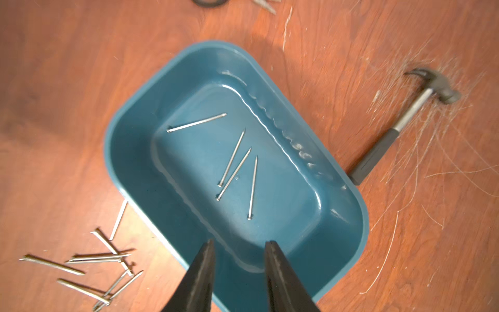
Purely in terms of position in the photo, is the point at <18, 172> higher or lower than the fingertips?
Higher
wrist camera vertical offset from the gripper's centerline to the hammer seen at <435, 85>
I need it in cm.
Up 6cm
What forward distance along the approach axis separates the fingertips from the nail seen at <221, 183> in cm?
12cm
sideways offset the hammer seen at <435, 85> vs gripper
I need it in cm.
Right 24cm
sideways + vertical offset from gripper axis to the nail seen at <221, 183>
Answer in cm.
Left 3cm and down 4cm
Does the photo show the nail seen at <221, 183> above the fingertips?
Yes
